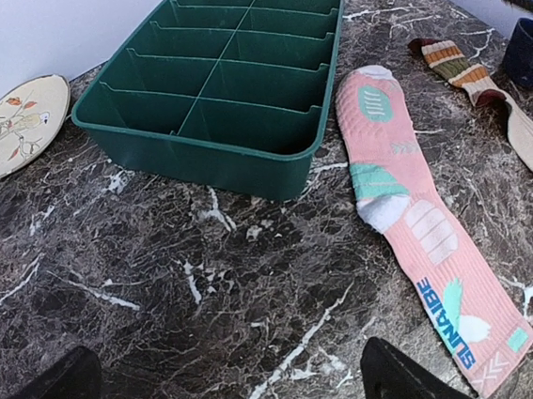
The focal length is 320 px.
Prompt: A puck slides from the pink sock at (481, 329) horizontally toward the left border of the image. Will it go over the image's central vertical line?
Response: Yes

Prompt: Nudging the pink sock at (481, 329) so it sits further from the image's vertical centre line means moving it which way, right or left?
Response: Right

